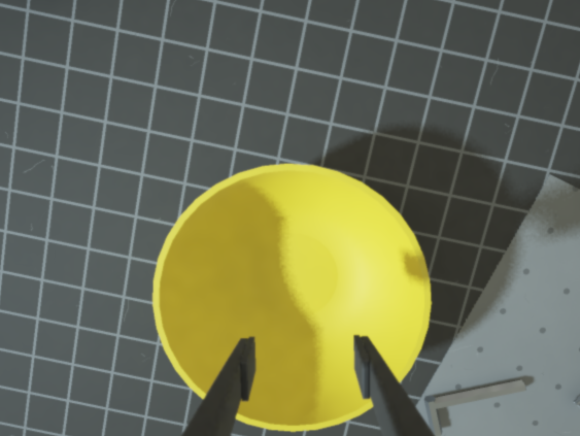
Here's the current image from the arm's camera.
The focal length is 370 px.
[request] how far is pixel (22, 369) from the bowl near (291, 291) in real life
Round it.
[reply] roughly 18 cm
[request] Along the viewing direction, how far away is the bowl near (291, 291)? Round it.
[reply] roughly 23 cm
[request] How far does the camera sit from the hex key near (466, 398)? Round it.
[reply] roughly 23 cm
